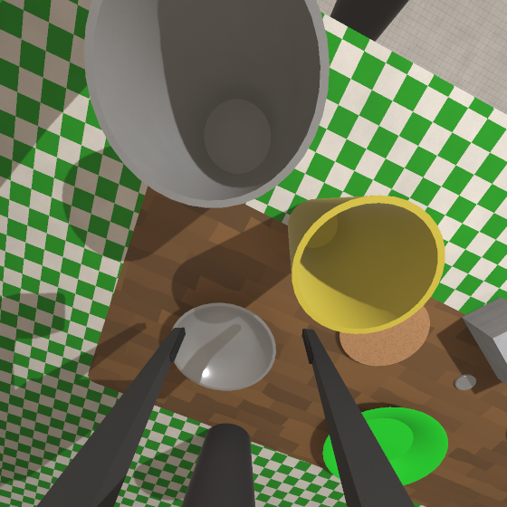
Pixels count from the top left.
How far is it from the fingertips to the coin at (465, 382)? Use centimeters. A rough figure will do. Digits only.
27
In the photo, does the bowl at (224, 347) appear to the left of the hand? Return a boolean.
true
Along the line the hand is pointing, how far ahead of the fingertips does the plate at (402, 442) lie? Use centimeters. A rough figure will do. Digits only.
5
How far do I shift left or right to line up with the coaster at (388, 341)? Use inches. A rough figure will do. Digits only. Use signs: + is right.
6
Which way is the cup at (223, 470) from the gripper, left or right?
left
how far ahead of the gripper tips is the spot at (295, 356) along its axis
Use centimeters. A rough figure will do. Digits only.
6
